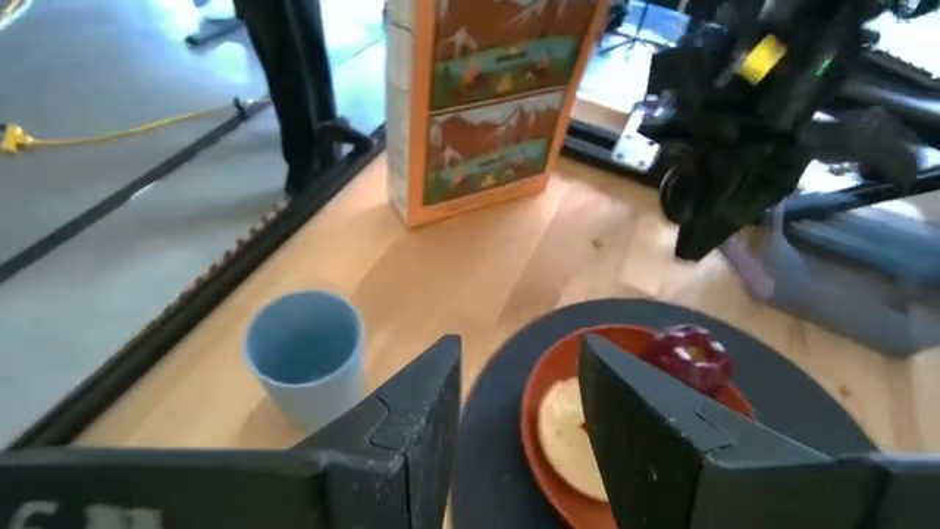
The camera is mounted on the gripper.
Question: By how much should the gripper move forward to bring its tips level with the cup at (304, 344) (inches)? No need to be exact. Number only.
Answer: 9

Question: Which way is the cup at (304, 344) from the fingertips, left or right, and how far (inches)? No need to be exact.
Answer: left 6

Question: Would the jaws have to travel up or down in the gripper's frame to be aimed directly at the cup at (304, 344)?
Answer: down

